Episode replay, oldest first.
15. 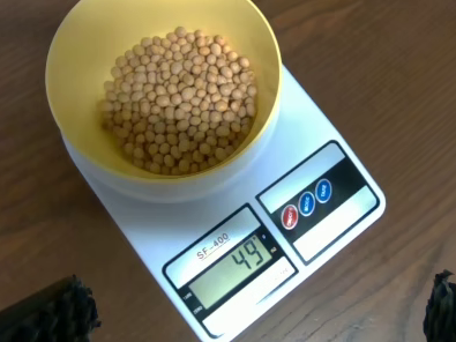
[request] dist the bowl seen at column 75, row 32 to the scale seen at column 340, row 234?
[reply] About 0.196 m apart.
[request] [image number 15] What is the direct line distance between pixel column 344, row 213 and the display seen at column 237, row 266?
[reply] My estimate is 0.079 m.
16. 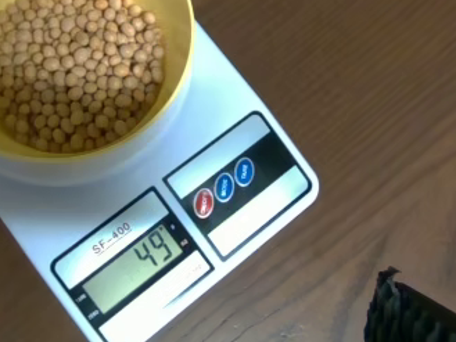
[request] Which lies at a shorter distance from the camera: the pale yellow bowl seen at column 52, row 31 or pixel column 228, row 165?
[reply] It's the pale yellow bowl seen at column 52, row 31.
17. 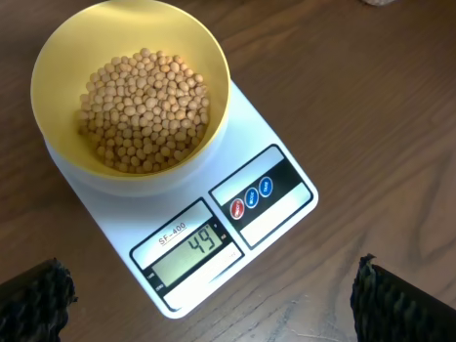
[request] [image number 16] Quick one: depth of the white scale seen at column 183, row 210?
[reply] That's 0.243 m.
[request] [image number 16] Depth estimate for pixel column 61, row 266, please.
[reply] Around 0.222 m.
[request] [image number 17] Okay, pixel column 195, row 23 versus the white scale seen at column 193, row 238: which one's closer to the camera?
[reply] Pixel column 195, row 23 is closer.
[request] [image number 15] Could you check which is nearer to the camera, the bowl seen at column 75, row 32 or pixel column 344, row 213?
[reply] the bowl seen at column 75, row 32
